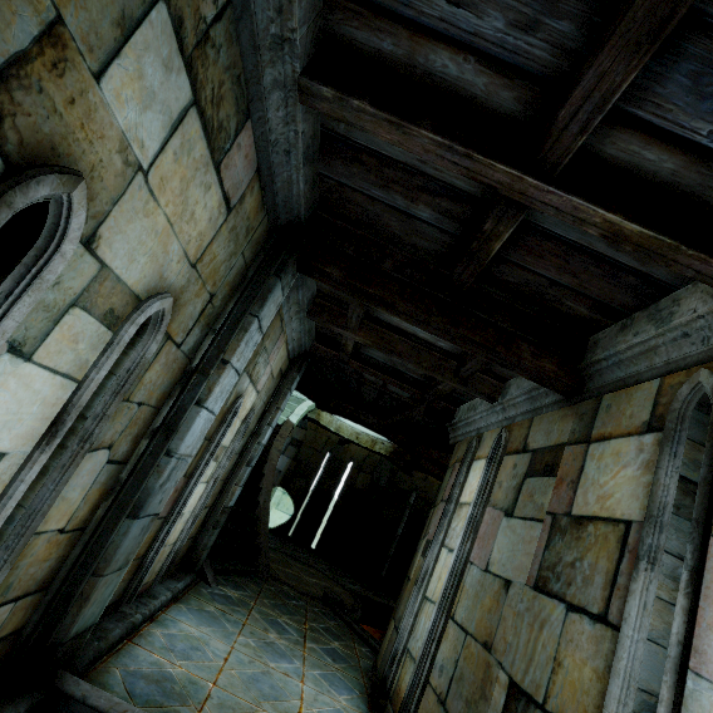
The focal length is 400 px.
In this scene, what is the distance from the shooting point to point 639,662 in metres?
2.09

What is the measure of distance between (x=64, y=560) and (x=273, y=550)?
9.71m

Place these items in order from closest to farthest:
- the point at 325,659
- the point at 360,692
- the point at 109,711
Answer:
the point at 109,711 → the point at 360,692 → the point at 325,659

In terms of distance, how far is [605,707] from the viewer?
2085mm

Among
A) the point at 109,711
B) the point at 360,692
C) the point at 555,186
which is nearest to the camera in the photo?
the point at 555,186

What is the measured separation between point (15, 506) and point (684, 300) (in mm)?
4265

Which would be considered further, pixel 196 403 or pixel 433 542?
pixel 433 542

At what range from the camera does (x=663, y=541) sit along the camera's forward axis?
2298 millimetres

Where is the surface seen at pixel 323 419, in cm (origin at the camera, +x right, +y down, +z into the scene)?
(-104, 200, 1244)

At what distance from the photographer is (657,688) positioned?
2.04m

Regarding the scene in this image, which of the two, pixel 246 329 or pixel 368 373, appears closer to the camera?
pixel 246 329

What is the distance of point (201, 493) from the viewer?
5.23m

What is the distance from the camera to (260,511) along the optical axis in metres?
9.04

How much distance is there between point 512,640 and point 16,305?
3838mm

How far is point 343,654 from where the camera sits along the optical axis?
6.13m

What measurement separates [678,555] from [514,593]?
4.99 feet

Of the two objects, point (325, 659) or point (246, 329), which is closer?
point (246, 329)

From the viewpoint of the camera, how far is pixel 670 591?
2199mm

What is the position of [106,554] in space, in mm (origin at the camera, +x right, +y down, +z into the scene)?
(-1817, 1439, 2838)

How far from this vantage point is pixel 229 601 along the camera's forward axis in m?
6.02

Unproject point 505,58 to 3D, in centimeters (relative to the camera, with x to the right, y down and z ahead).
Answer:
(77, -154, 215)

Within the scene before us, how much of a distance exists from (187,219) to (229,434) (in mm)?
3556

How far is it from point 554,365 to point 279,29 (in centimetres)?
334
